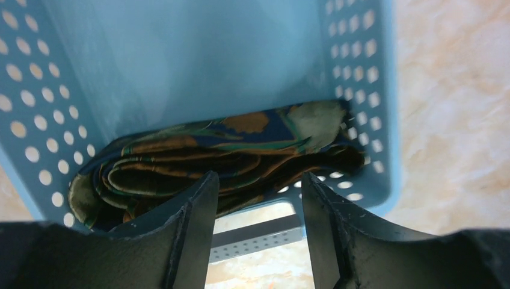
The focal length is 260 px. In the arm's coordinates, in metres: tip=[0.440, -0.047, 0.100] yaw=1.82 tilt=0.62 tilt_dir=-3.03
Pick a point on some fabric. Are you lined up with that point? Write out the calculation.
Fabric: pixel (264, 146)
Where the gripper would land if lowered straight down: (254, 159)
Gap right in the picture ≈ 0.007 m
Gap up in the picture ≈ 0.008 m
Picture right, in the arm's axes = (cos(yaw), sin(yaw)) = (cos(1.82), sin(1.82)) = (-0.247, 0.969)
Picture up, in the arm's axes = (-sin(yaw), cos(yaw)) = (-0.969, -0.247)
Move = gap right · picture right + gap up · picture up = 0.007 · (-0.247, 0.969) + 0.008 · (-0.969, -0.247) = (-0.009, 0.005) m
Goal = tip + move = (0.440, -0.047) + (-0.009, 0.005) = (0.431, -0.042) m
Length of the move = √((-0.009)² + 0.005²) = 0.010 m
Lined up (within 0.02 m)? 0.010 < 0.02, so yes
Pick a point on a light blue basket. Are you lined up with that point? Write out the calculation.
Light blue basket: pixel (119, 67)
Where the gripper would land if lowered straight down: (254, 159)
Gap right in the picture ≈ -0.101 m
Gap up in the picture ≈ 0.063 m
Picture right, in the arm's axes = (cos(yaw), sin(yaw)) = (cos(1.82), sin(1.82)) = (-0.247, 0.969)
Picture up, in the arm's axes = (-sin(yaw), cos(yaw)) = (-0.969, -0.247)
Move = gap right · picture right + gap up · picture up = -0.101 · (-0.247, 0.969) + 0.063 · (-0.969, -0.247) = (-0.036, -0.113) m
Goal = tip + move = (0.440, -0.047) + (-0.036, -0.113) = (0.404, -0.160) m
Length of the move = √((-0.036)² + (-0.113)²) = 0.119 m
Lined up (within 0.02 m)? 0.119 ≥ 0.02, so no
